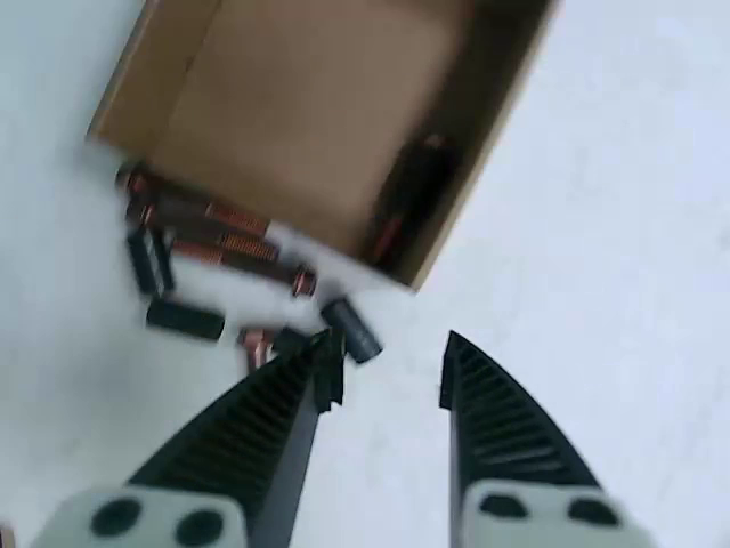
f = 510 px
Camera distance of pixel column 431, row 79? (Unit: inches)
Roughly 10.2 in from the viewpoint.
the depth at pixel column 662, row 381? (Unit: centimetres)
Pixel column 662, row 381 sits about 26.6 cm away.
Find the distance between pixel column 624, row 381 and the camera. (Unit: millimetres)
About 266 mm from the camera.
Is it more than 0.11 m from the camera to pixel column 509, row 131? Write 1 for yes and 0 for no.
1
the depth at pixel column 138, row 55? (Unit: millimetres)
That's 218 mm.
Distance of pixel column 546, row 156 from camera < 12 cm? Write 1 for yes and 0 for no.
0
